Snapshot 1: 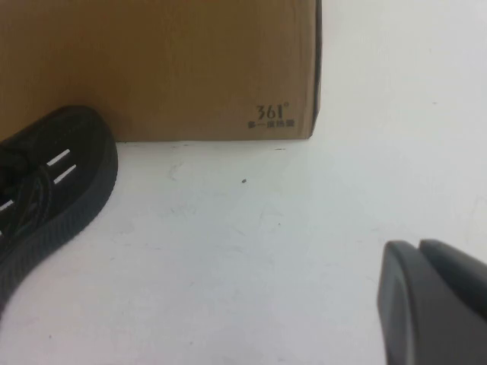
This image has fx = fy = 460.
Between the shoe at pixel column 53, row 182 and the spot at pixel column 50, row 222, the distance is 1.2 inches.
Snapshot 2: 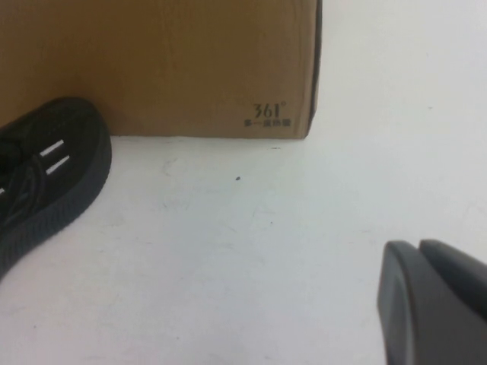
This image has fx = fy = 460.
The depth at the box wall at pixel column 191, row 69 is 13.7 inches.
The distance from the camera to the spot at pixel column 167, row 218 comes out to 13.4 inches.
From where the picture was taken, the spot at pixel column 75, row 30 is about 12.8 inches away.
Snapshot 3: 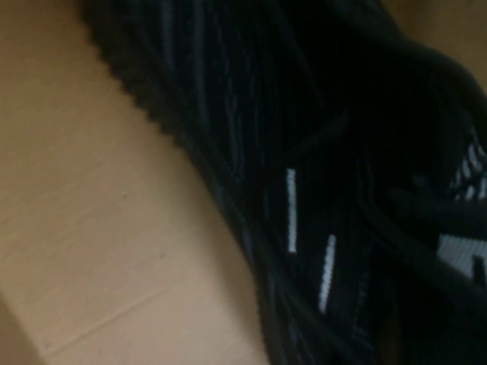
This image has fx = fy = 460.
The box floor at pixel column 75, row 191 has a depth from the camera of 8.0 inches.
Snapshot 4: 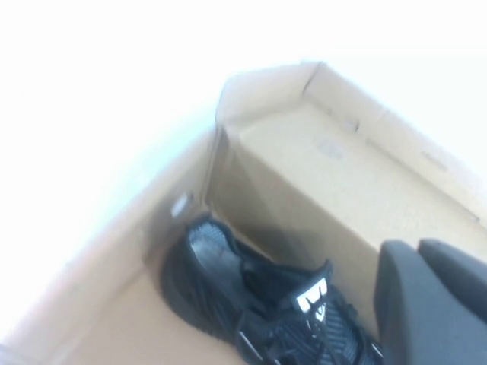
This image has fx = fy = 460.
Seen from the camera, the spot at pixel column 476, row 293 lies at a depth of 3.6 inches.
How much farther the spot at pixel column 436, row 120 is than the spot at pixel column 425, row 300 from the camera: 15.8 inches.
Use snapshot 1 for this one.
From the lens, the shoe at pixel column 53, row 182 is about 13.1 inches away.
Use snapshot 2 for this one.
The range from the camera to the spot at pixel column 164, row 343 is 10.3 inches.
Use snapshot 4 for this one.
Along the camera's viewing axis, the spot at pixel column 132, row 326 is 14.6 inches out.
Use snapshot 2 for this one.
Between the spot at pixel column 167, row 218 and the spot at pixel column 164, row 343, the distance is 4.1 inches.
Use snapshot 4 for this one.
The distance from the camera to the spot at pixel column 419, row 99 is 19.2 inches.
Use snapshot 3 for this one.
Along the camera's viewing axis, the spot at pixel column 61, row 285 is 8.1 inches out.
